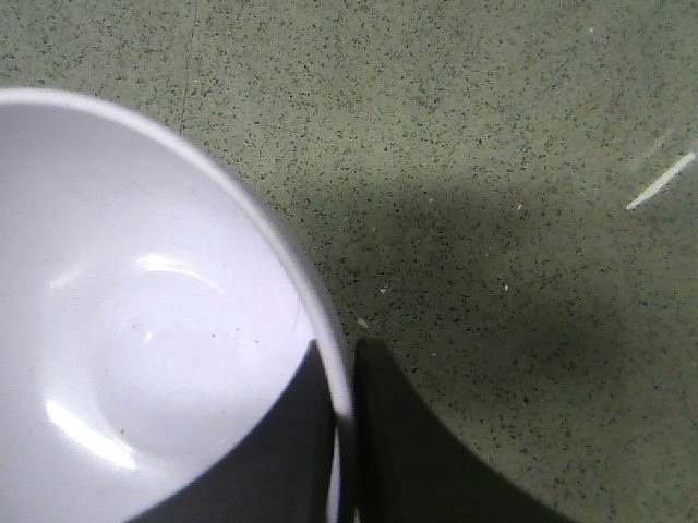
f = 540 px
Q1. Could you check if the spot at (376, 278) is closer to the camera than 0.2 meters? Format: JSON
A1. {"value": false}

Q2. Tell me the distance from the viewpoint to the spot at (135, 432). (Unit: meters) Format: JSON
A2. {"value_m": 0.156}

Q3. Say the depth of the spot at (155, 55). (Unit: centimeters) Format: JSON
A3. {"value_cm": 37.6}

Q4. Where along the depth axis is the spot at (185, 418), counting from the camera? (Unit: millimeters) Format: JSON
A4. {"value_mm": 153}

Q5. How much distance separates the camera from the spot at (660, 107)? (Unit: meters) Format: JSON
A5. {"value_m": 0.350}

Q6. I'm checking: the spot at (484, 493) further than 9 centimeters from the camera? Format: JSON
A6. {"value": false}

